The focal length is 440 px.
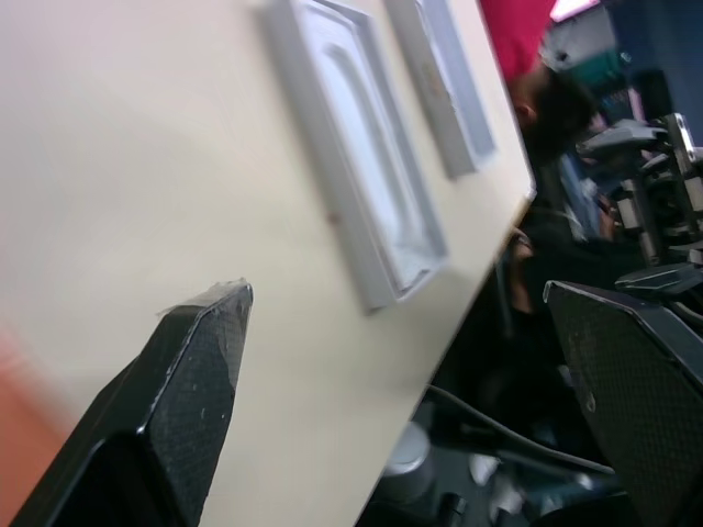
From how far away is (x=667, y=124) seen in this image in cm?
21.2

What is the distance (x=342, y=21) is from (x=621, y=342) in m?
0.254

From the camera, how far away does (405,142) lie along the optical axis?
307 mm

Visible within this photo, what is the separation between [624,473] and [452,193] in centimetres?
32.7

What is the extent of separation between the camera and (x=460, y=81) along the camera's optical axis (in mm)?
461

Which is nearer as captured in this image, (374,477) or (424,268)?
(374,477)

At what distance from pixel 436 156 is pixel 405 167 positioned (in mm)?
89

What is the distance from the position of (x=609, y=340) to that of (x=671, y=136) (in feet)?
0.636

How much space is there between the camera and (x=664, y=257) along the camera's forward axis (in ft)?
0.764

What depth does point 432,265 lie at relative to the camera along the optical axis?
292 mm

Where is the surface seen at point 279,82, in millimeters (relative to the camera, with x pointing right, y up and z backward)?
(-32, 83, -195)

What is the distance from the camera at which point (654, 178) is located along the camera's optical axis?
0.753 feet

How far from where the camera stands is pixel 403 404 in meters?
0.230

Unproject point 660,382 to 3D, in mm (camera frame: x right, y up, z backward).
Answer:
(48, -18, -65)

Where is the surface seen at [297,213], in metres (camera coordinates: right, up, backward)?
(-0.023, 0.023, -0.193)

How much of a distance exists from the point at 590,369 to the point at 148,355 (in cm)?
7.8

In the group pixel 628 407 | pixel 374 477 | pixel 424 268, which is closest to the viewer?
pixel 628 407

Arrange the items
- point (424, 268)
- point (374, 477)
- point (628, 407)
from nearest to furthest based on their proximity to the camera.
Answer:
1. point (628, 407)
2. point (374, 477)
3. point (424, 268)

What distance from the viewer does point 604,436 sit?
7.7 centimetres

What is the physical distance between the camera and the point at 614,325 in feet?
0.251

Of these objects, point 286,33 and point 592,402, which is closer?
point 592,402
